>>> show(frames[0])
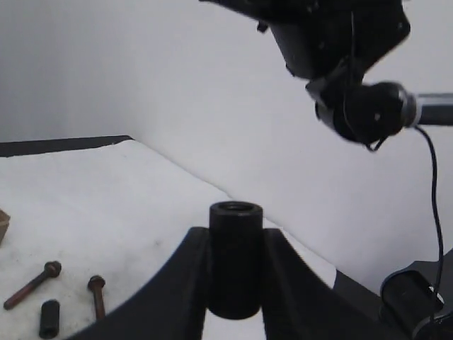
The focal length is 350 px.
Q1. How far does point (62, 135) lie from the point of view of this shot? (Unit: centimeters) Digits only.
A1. 104.1

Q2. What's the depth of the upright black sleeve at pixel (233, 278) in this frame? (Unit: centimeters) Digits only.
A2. 10.4

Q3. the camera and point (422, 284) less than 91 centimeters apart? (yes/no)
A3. yes

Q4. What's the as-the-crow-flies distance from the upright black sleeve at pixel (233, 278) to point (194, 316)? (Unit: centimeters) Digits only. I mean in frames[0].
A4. 2.1

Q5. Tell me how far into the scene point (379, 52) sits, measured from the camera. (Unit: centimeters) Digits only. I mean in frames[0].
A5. 30.7

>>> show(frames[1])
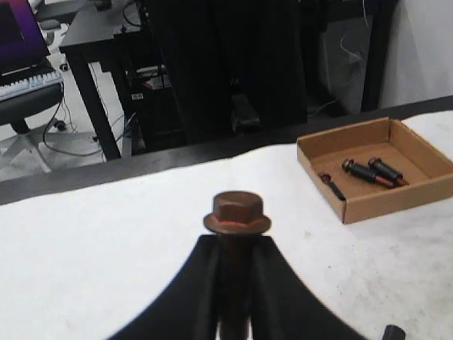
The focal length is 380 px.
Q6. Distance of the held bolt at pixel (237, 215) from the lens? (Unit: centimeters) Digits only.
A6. 10.9

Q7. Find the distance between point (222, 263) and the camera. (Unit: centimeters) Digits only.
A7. 10.9

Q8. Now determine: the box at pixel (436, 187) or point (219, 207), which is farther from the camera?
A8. box at pixel (436, 187)

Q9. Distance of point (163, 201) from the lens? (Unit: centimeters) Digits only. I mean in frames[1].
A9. 53.6

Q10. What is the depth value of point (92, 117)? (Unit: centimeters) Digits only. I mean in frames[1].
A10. 135.5

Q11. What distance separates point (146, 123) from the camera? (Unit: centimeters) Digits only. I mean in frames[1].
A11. 173.3

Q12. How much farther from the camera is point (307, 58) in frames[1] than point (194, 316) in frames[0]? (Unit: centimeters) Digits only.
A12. 208.4

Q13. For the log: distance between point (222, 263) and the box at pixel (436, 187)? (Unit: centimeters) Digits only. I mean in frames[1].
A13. 43.3

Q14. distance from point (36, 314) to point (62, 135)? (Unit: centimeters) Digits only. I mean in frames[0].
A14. 77.5

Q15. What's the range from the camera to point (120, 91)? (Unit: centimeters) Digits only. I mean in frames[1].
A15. 185.9

